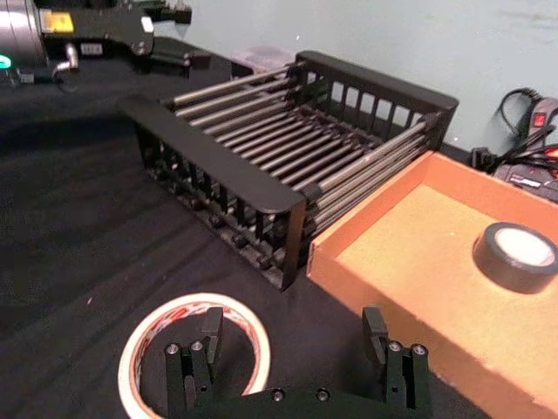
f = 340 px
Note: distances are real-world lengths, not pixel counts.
The spot at 301,278 lies at a distance from the spot at 305,198 of about 86 mm.
The spot at 95,332 is at a depth of 233 mm.
The offset in depth of the spot at 519,92 relative to the spot at 214,169 is 145 mm.
From the viewpoint, the spot at 398,56 is farther than the spot at 301,278 by approximately 186 mm.
